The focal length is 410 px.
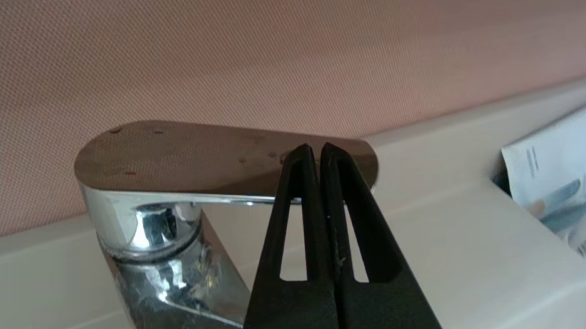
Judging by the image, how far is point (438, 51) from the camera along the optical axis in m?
0.281

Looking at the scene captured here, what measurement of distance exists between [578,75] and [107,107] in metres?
0.381

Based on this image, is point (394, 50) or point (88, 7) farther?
point (394, 50)

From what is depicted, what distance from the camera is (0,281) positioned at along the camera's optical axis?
227mm

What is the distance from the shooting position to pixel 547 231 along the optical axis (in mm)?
329

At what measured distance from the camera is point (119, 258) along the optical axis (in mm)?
150

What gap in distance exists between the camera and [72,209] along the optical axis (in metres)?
0.234

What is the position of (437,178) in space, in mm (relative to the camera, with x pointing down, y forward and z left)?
(12, 333, -117)

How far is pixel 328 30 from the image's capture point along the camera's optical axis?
239 millimetres

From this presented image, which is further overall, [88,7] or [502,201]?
[502,201]

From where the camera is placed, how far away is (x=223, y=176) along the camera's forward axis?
13.2cm

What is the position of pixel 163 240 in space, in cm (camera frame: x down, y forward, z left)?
(2.8, 15.0, 4.8)

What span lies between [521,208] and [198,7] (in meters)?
0.301

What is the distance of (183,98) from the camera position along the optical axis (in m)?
0.224

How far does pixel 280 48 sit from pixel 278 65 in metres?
0.010

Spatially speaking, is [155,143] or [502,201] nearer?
[155,143]

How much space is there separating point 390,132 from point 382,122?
1.1 centimetres
